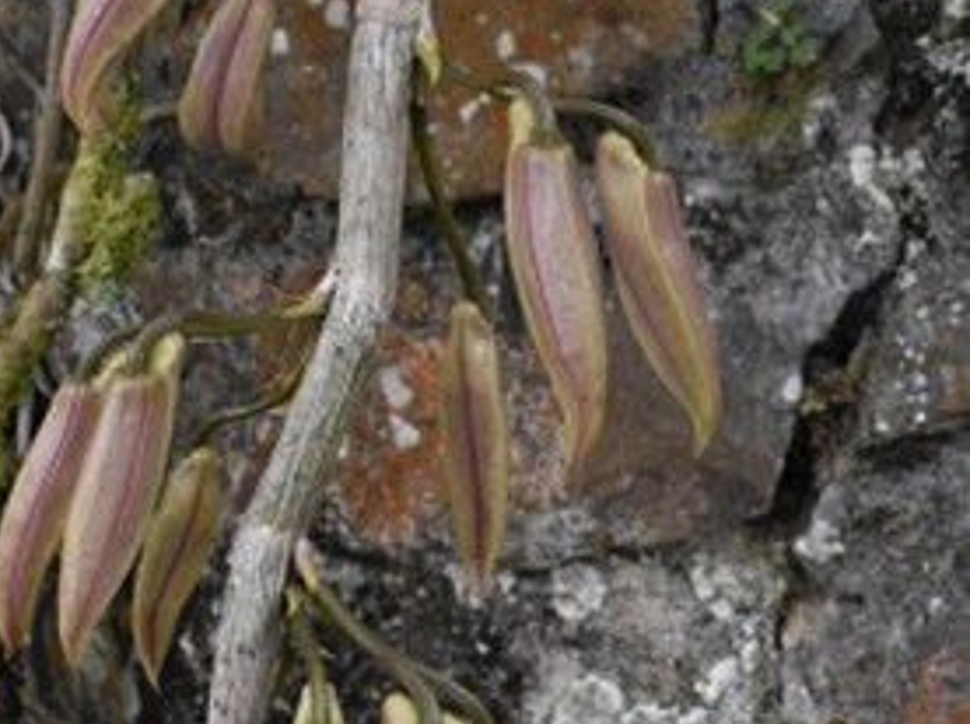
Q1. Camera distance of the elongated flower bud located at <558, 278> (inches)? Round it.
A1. 32 in

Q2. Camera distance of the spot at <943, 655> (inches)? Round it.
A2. 39 in

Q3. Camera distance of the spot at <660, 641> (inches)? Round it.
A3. 39 in

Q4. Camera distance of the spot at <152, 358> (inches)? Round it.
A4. 32 in

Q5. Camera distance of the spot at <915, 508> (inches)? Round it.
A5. 39 in

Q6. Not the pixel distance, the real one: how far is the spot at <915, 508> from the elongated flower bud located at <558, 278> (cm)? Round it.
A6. 19 cm

